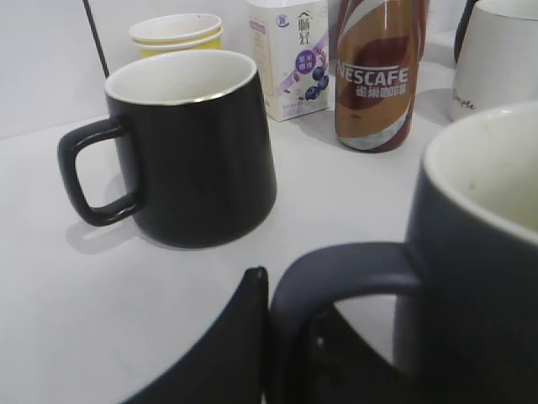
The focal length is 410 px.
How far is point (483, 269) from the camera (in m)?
0.071
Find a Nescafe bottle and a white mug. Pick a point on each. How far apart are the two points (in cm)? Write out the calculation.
Nescafe bottle: pixel (380, 33), depth ≈ 26.5 cm
White mug: pixel (498, 63), depth ≈ 28.7 cm
Gap in the image plane ≈ 8.8 cm
Depth gap = 28.7 − 26.5 = 2.2 cm
Distance = √(gap in the image plane² + depth gap²) = √(8.8² + 2.2²) = 9.1 cm
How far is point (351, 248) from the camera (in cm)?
8.9
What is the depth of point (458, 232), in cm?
7.5
